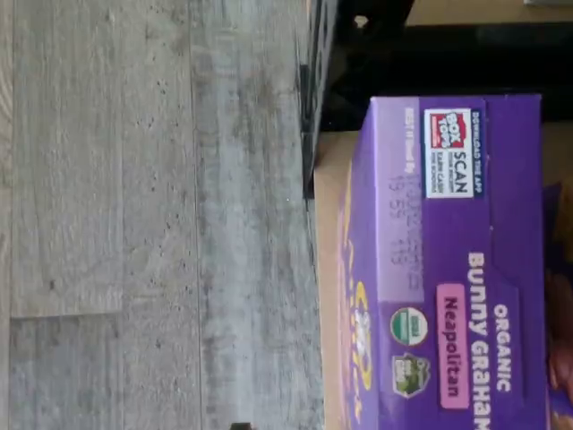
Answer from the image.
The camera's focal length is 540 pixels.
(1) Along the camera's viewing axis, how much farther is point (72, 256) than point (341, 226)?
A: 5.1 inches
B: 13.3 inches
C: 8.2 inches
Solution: A
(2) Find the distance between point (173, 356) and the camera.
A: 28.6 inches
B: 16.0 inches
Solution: B
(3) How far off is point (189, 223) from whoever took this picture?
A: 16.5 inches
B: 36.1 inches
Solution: A
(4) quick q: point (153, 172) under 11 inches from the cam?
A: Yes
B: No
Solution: B
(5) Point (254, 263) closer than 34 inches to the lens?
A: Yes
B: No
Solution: A
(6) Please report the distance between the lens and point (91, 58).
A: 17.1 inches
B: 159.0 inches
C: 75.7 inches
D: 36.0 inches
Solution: A
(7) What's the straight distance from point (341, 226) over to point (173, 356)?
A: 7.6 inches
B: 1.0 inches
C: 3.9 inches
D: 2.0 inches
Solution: A
